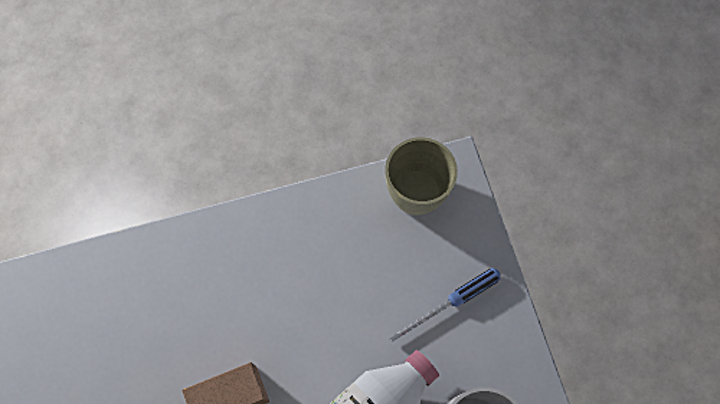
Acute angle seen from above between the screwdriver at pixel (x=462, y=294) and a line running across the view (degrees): 32 deg
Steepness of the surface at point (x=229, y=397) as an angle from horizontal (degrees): 0 deg
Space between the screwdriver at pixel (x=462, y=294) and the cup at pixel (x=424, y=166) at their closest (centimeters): 7 cm
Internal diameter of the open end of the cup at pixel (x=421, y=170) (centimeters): 6 cm
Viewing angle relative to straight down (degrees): 21 deg
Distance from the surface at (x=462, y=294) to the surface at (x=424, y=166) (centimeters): 13 cm
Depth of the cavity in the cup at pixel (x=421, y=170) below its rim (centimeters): 5 cm
